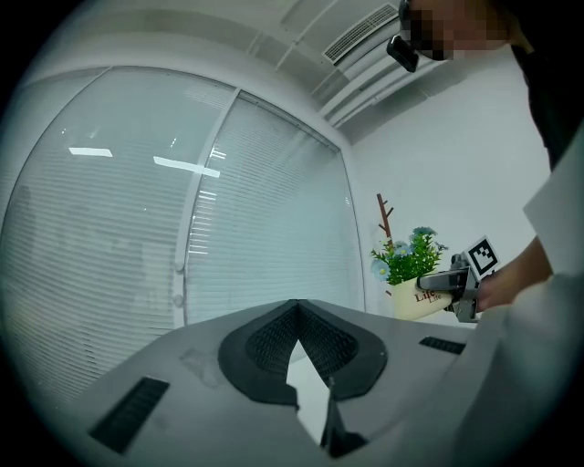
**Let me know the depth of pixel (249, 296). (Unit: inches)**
18 inches

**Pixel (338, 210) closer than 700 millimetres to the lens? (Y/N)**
N

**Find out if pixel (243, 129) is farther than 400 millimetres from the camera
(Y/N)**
Y

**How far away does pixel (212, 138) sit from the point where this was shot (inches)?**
19 inches

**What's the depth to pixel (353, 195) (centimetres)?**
106 centimetres

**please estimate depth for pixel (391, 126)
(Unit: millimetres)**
1021 millimetres

